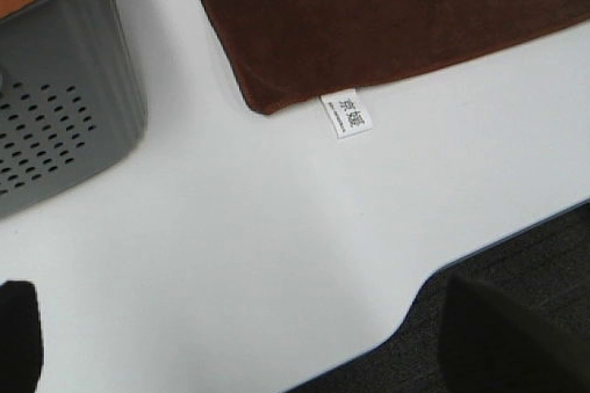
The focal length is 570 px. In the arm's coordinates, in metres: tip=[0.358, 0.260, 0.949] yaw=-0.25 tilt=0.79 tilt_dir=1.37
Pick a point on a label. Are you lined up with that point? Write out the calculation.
Label: at (346, 113)
Spot straight below the gripper: (249, 388)
Error right in the image ≈ 0.067 m
Error up in the image ≈ 0.178 m
Image right, in the arm's axes = (cos(yaw), sin(yaw)) = (cos(-0.25), sin(-0.25)) = (0.969, -0.247)
Image up, in the arm's axes = (-sin(yaw), cos(yaw)) = (0.247, 0.969)
Move = error right × image right + error up × image up = 0.067 × (0.969, -0.247) + 0.178 × (0.247, 0.969) = (0.109, 0.156) m
Target = tip + move = (0.358, 0.260) + (0.109, 0.156) = (0.467, 0.416) m
Distance to move = √(0.109² + 0.156²) = 0.190 m
Lined up (within 0.02 m)? 0.190 ≥ 0.02, so no
